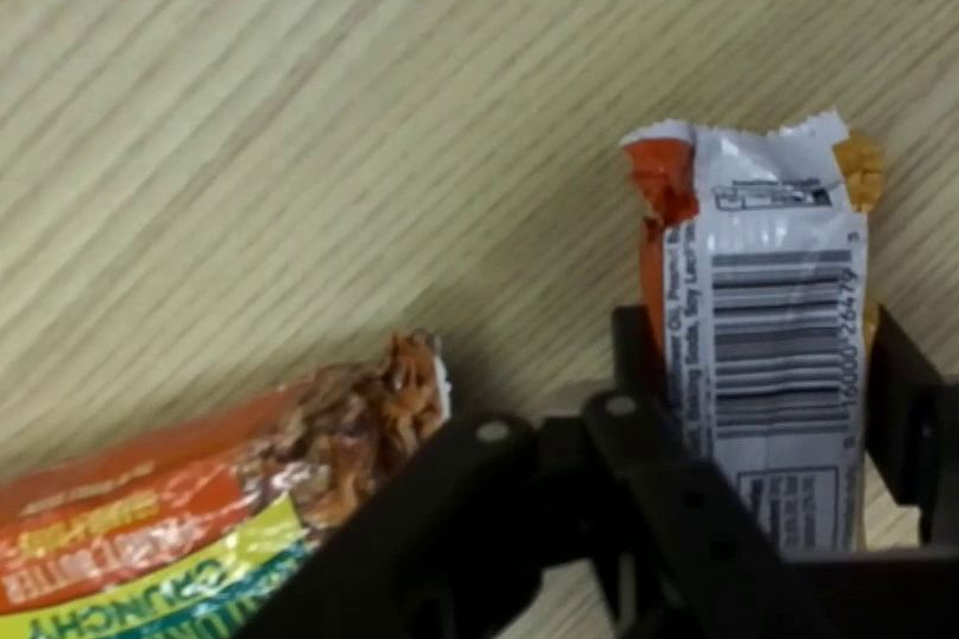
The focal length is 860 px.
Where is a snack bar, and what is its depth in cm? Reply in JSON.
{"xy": [764, 327], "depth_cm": 14.2}
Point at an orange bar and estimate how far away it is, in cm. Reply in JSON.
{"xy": [105, 560], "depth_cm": 14.6}
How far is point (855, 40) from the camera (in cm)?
16.4
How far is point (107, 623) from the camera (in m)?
0.149
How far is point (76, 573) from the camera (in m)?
0.147
